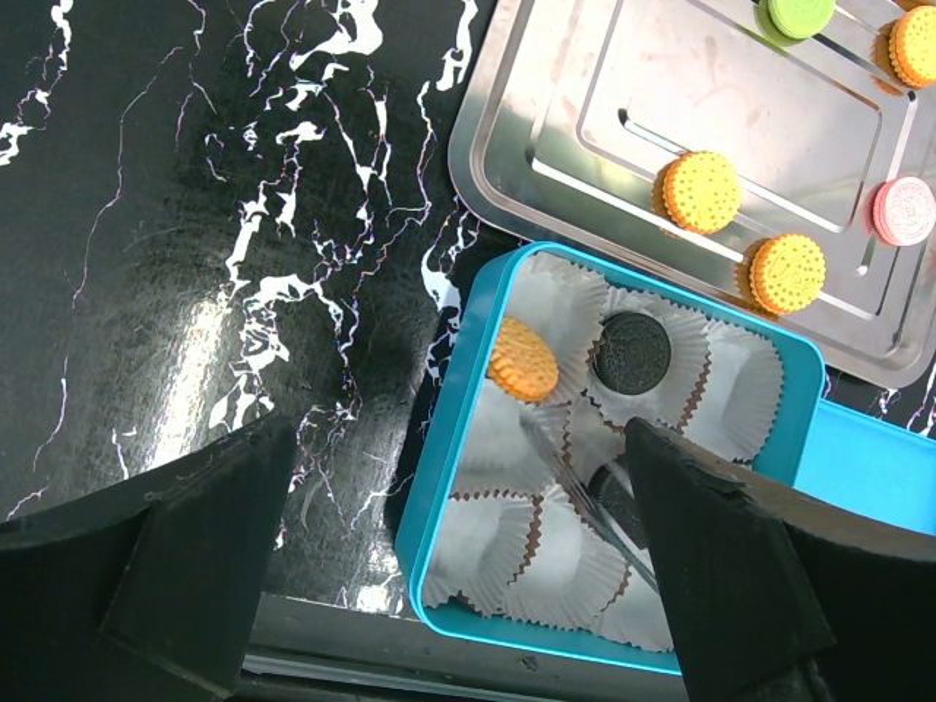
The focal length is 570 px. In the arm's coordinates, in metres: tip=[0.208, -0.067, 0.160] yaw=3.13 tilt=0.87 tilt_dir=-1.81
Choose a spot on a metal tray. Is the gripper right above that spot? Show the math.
Metal tray: at (593, 91)
Spot straight below the gripper: (390, 384)
Error right in the image ≈ 0.110 m
Error up in the image ≈ 0.164 m
Image right, in the arm's axes = (cos(yaw), sin(yaw)) = (cos(3.13), sin(3.13)) = (-1.000, 0.012)
Image up, in the arm's axes = (-sin(yaw), cos(yaw)) = (-0.012, -1.000)
Move = error right × image right + error up × image up = 0.110 × (-1.000, 0.012) + 0.164 × (-0.012, -1.000) = (-0.112, -0.163) m
Target = tip + move = (0.208, -0.067) + (-0.112, -0.163) = (0.096, -0.230) m
Distance to move = √((-0.112)² + (-0.163)²) = 0.198 m
Lined up (within 0.02 m)? 0.198 ≥ 0.02, so no
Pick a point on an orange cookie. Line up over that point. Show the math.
Orange cookie: at (524, 369)
Spot straight below the gripper: (390, 384)
Error right in the image ≈ 0.062 m
Error up in the image ≈ 0.010 m
Image right, in the arm's axes = (cos(yaw), sin(yaw)) = (cos(3.13), sin(3.13)) = (-1.000, 0.012)
Image up, in the arm's axes = (-sin(yaw), cos(yaw)) = (-0.012, -1.000)
Move = error right × image right + error up × image up = 0.062 × (-1.000, 0.012) + 0.010 × (-0.012, -1.000) = (-0.062, -0.009) m
Target = tip + move = (0.208, -0.067) + (-0.062, -0.009) = (0.146, -0.076) m
Distance to move = √((-0.062)² + (-0.009)²) = 0.063 m
Lined up before moving (within 0.02 m)? 0.063 ≥ 0.02, so no
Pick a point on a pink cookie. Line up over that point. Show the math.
Pink cookie: at (904, 205)
Spot straight below the gripper: (390, 384)
Error right in the image ≈ 0.334 m
Error up in the image ≈ 0.117 m
Image right, in the arm's axes = (cos(yaw), sin(yaw)) = (cos(3.13), sin(3.13)) = (-1.000, 0.012)
Image up, in the arm's axes = (-sin(yaw), cos(yaw)) = (-0.012, -1.000)
Move = error right × image right + error up × image up = 0.334 × (-1.000, 0.012) + 0.117 × (-0.012, -1.000) = (-0.335, -0.113) m
Target = tip + move = (0.208, -0.067) + (-0.335, -0.113) = (-0.127, -0.180) m
Distance to move = √((-0.335)² + (-0.113)²) = 0.354 m
Lined up before moving (within 0.02 m)? 0.354 ≥ 0.02, so no
